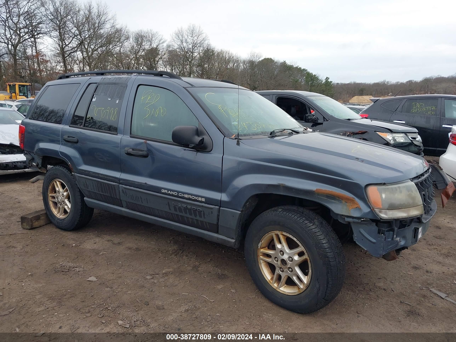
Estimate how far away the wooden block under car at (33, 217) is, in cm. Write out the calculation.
Edges: (21, 225), (48, 216)
Real size ≈ 38.4 cm
Apparent size = √((48 − 21)² + (225 − 216)²) = 28 px
Focal length ≈ 340 px
Depth = focal length × real size / apparent size = 340 × 38.4 / 28 = 466.3 cm
